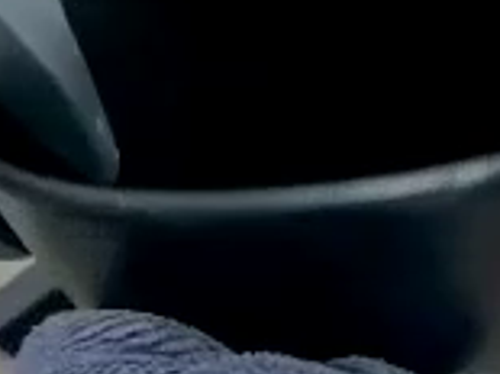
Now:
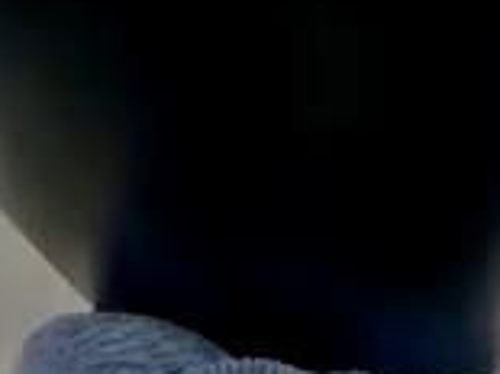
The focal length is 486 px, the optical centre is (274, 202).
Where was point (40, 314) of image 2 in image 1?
out of view
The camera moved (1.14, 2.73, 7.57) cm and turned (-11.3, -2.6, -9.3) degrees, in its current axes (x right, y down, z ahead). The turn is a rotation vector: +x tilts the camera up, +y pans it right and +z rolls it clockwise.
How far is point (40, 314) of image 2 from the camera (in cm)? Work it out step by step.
Same point in image 1: out of view, so can't triangulate
Estimated depth ≈ 24.4 cm
